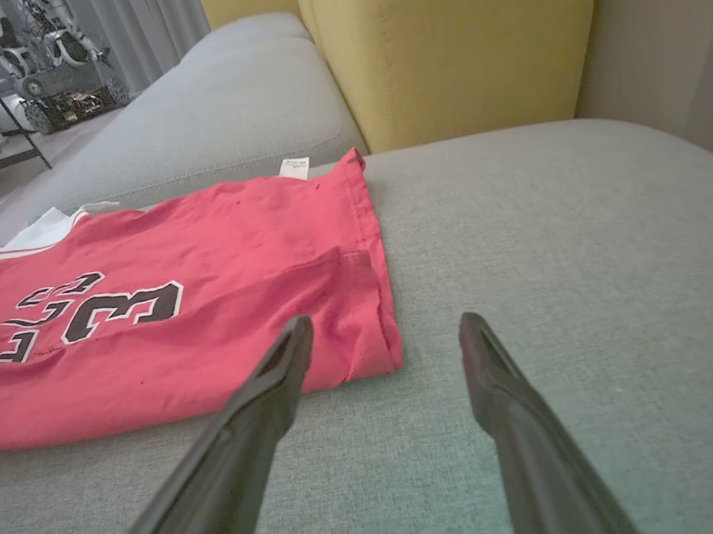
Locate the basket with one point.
I can't see the basket here.
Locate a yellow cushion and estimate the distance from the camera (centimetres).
(446, 67), 48.1 centimetres
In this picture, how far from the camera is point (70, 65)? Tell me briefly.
It's about 278.6 centimetres away.
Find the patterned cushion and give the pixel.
I can't spot any patterned cushion.
